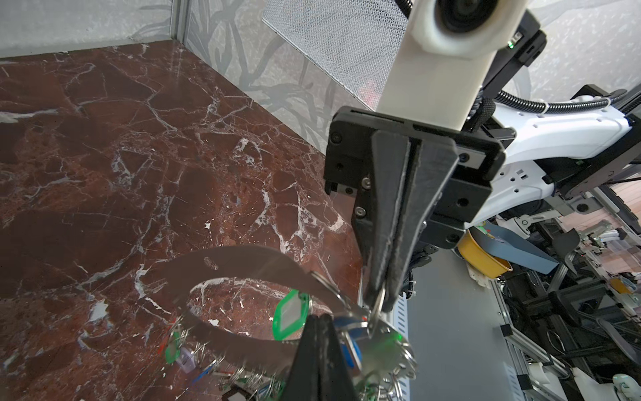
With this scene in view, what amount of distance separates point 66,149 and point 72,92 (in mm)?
124

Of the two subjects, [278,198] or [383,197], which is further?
[278,198]

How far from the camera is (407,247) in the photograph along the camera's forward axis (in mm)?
95

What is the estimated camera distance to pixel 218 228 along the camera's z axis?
0.383 meters

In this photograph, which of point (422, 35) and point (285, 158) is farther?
point (285, 158)

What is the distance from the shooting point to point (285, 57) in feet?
2.109

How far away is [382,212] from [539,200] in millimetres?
406

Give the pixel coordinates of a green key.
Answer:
[291, 314]

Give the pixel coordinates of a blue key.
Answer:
[352,346]

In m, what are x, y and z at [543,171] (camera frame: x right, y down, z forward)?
(0.342, -0.040, 0.343)

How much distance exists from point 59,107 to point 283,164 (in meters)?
0.389

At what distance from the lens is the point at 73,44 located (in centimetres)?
44.1

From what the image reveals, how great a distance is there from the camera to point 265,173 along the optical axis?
0.516 metres

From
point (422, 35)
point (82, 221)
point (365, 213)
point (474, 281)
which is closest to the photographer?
point (422, 35)

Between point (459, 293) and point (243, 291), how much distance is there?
0.624 metres

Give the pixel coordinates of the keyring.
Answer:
(242,264)

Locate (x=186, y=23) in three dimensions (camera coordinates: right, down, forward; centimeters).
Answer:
(-38.6, -47.6, 65.1)

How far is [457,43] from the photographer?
0.311ft

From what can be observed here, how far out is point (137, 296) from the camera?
278mm

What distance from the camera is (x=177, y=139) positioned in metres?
0.442
